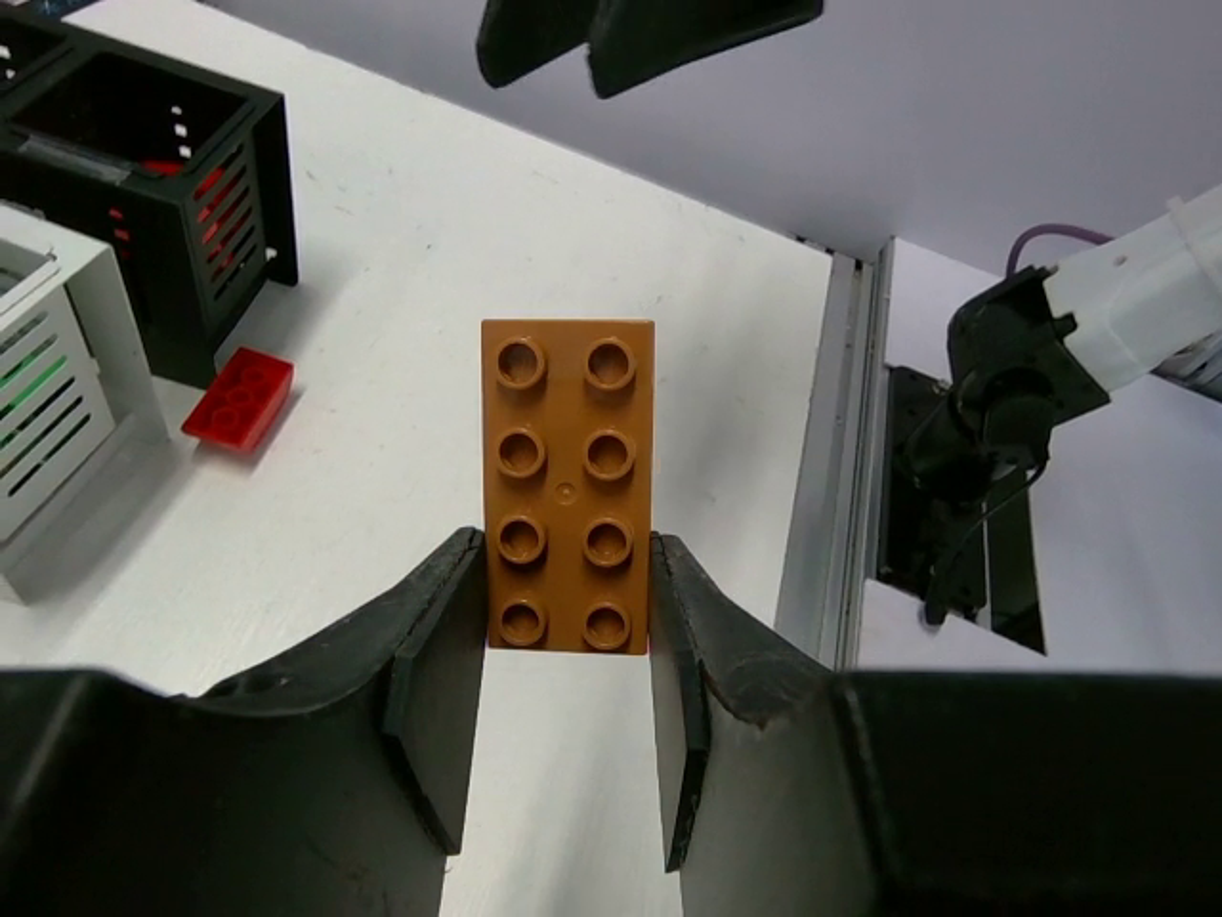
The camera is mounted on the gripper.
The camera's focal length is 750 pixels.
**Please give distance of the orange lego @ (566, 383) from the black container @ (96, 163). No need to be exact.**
310 millimeters.

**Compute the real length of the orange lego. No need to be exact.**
61 millimeters.

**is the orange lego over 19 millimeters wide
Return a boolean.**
True

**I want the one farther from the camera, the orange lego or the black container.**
The black container.

